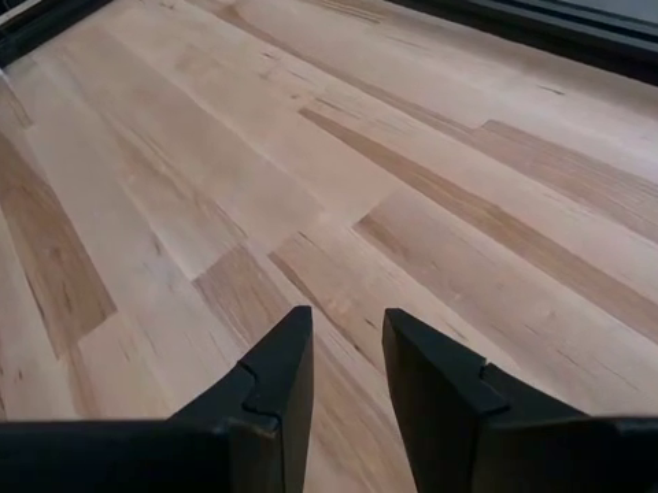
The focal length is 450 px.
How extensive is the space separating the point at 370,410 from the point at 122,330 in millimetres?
152

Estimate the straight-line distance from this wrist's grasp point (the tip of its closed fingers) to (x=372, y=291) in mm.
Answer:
123

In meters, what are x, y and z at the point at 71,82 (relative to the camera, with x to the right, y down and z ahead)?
(-0.270, -0.172, 0.453)

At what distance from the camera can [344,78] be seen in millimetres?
342

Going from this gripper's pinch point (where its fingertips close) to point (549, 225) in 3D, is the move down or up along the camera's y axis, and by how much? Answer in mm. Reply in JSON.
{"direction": "up", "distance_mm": 30}

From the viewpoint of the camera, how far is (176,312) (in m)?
0.252

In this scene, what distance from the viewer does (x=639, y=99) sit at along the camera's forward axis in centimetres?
26.2

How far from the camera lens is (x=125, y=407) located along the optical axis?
225 mm

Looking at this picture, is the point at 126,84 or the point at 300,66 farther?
the point at 126,84

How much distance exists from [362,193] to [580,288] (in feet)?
0.411

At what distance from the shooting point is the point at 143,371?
0.235m

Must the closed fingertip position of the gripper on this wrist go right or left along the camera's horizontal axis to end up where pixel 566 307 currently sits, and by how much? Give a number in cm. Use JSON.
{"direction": "right", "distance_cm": 10.1}

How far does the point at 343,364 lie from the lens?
0.212 m

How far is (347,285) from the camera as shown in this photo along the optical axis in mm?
237

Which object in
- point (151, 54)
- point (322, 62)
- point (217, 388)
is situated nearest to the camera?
point (217, 388)

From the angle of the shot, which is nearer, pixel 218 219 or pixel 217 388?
pixel 217 388

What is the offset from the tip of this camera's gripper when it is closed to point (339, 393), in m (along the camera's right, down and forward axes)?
(-0.002, 0.049, 0.095)

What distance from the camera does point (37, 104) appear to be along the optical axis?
44.4cm

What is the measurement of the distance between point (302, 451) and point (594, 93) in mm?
284

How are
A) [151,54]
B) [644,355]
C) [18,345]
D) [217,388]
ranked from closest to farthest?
[217,388] < [644,355] < [18,345] < [151,54]

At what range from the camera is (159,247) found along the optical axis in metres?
0.285

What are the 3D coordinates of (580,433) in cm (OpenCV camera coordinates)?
(2.3, 1.7, 4.0)

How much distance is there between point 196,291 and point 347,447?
0.124 meters

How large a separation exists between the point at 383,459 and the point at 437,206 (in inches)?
5.35

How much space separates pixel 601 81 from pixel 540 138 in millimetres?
60

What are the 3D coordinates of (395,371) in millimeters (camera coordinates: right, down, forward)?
(14, 26, 94)
